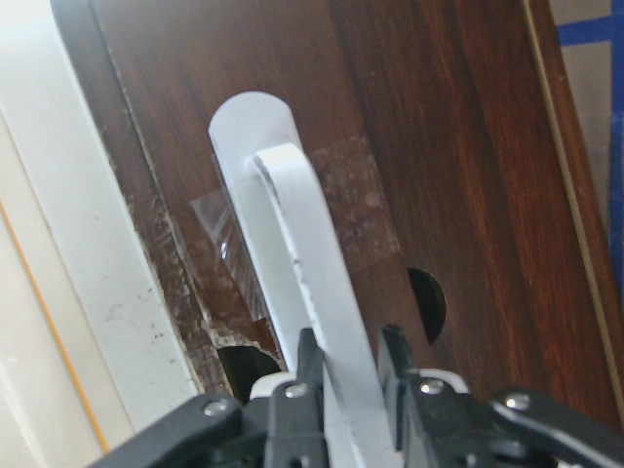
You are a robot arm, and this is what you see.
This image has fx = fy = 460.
**Question:** Measure the taped handle mount located at (x=243, y=123) to point (x=122, y=122), straight line. Answer in centimeters. Answer "not visible" if you can't see it.
**Answer:** 5cm

